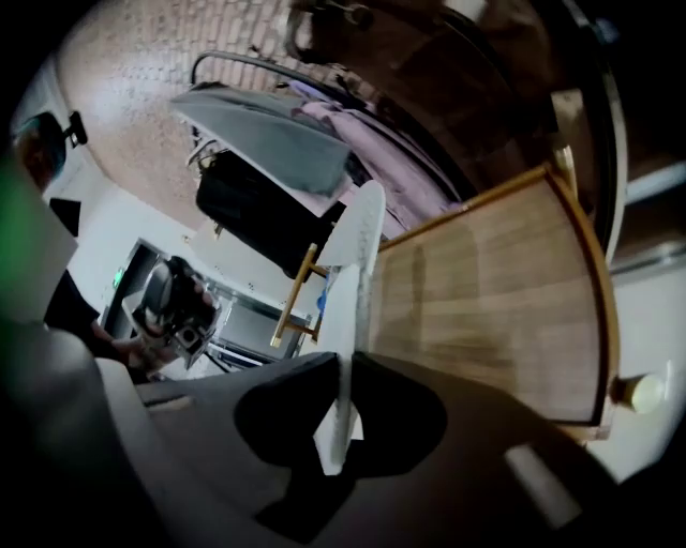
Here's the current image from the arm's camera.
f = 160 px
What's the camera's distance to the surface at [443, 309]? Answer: 20.9 cm.
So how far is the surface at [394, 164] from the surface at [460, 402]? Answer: 42.4 cm.
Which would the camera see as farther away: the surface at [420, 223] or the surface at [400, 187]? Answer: The surface at [420, 223].
